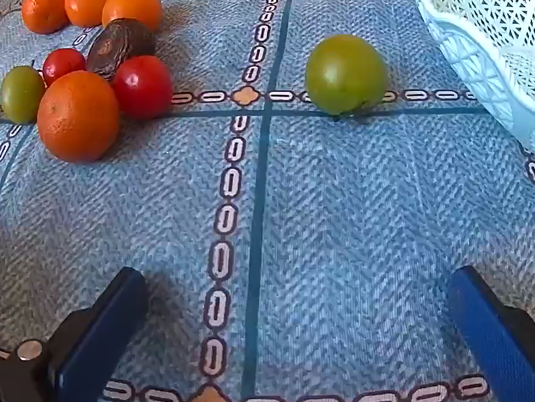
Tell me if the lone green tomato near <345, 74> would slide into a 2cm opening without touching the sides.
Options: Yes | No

No

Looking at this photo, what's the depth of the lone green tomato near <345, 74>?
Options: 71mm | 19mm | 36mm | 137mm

137mm

